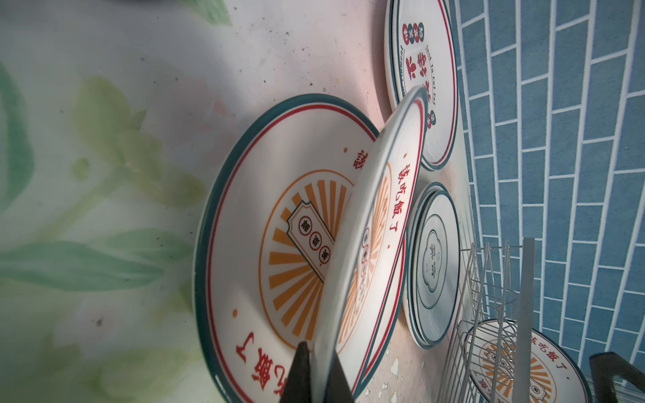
Point [125, 269] or point [438, 143]: which one is farther away from the camera? -> Point [438, 143].
Point [68, 23] or point [574, 87]: which one is farther away from the camera? -> Point [574, 87].
Point [544, 281] or point [93, 14]: which one is farther away from the camera? -> Point [544, 281].
Estimate the true distance between point [544, 281] and point [93, 14]. In cm, please. -> 88.8 cm.
is point [65, 258] further away than 20 cm from cam
Return a boolean. -> False
I'd like to know the distance between point [68, 23] and point [438, 143]. In cm, please. -> 35.1 cm.
